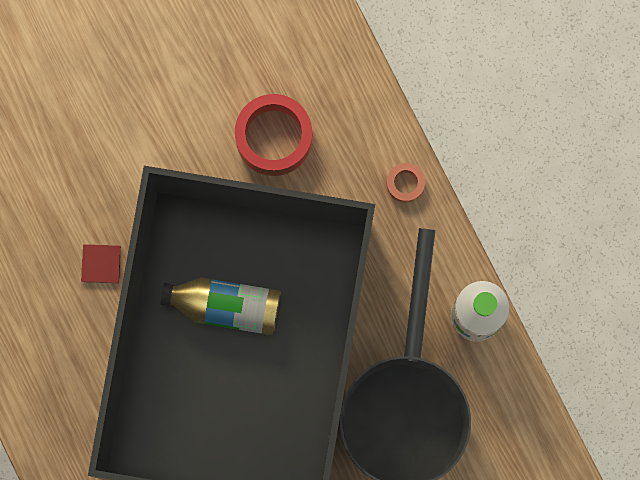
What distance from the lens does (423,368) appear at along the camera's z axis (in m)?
3.03

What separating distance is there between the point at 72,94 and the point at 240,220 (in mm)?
287

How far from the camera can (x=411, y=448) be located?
303.2 cm

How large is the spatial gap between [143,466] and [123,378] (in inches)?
4.72

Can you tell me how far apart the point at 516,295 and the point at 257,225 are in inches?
40.78

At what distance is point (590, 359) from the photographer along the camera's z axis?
13.098ft

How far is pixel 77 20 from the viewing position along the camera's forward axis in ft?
10.20

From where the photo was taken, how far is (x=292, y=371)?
3046 millimetres

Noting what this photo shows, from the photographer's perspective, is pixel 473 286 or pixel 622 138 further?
pixel 622 138

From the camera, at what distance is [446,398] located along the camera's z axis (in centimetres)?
304.1

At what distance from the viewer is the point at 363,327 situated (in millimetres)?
3057

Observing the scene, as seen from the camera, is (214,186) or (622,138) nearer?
(214,186)

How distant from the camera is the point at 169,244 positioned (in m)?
3.07

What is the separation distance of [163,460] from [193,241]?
11.65 inches

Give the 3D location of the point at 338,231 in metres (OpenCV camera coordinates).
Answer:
(0.025, -0.011, 3.071)

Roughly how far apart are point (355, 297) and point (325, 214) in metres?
0.17

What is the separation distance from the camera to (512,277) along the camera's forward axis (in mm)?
4010

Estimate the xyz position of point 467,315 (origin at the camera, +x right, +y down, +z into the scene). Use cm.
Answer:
(19.0, 9.7, 293.0)

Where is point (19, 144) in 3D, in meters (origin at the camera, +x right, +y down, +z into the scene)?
(-0.407, -0.129, 3.087)

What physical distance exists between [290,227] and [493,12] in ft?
3.71

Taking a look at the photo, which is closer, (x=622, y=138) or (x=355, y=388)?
(x=355, y=388)
